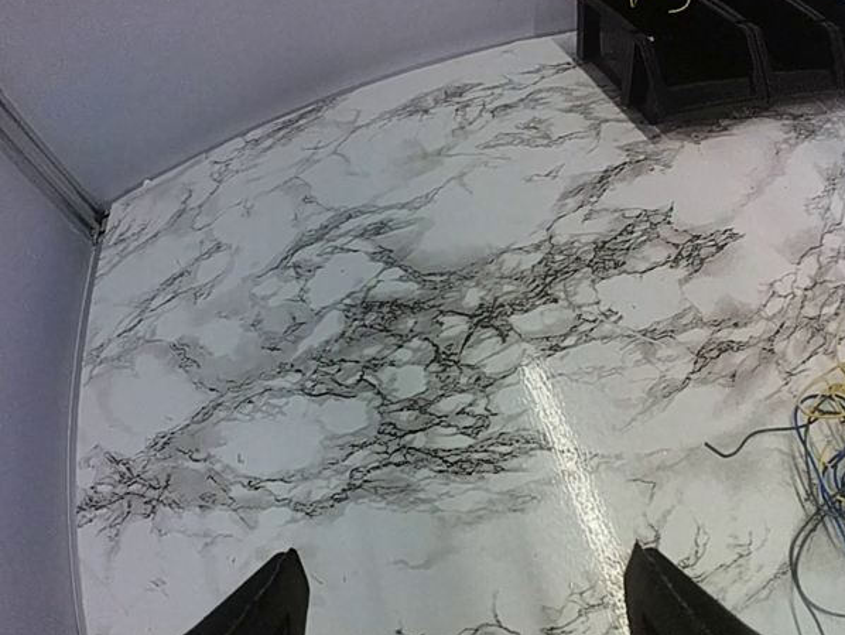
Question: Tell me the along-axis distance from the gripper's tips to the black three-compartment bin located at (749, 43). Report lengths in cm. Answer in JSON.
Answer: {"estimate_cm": 32.1}

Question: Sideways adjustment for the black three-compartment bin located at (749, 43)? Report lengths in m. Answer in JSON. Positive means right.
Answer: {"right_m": 0.246}

